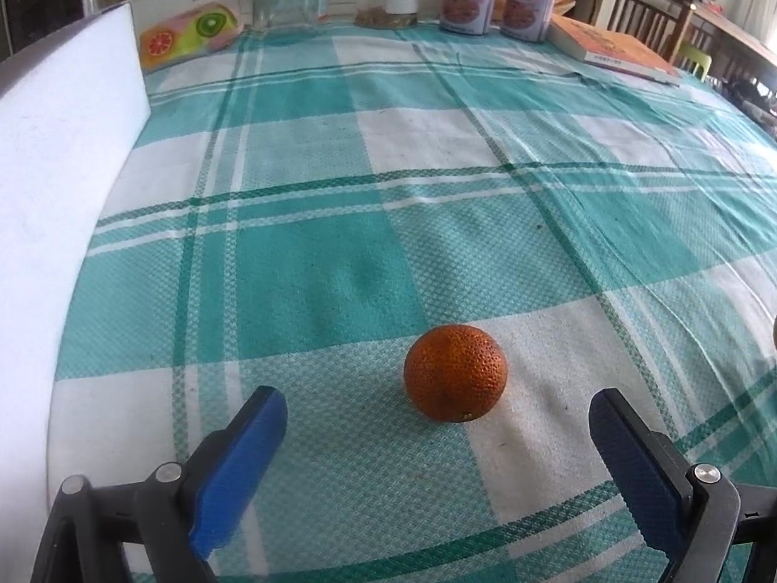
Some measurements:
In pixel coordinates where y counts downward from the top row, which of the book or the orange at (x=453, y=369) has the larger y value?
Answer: the orange
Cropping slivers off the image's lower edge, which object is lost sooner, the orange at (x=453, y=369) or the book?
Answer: the orange
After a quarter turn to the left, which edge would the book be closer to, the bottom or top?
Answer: top
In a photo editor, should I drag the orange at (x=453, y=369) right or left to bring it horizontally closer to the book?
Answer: right
